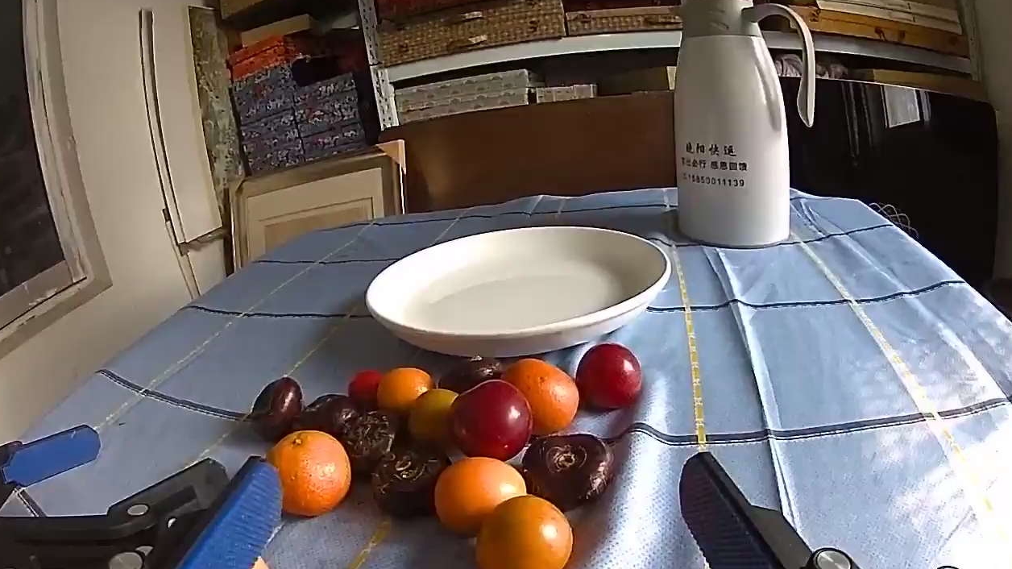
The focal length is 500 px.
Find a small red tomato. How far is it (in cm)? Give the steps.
Pixel: (607, 375)
Opposite edges: (599, 345), (619, 407)
Span in pixels = √((619 − 599)² + (407 − 345)²) = 65 px
Real span ≈ 3.7 cm
Depth = focal length × real span ÷ span in pixels = 500 × 3.7 ÷ 65 = 28.5 cm
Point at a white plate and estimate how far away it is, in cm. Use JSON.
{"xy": [513, 292], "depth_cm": 44.9}
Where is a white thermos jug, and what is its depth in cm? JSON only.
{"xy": [728, 103], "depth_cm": 43.7}
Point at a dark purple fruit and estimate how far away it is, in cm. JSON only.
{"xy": [276, 409], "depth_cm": 28.8}
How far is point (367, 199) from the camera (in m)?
1.382
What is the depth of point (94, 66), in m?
0.969
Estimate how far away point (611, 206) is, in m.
0.687
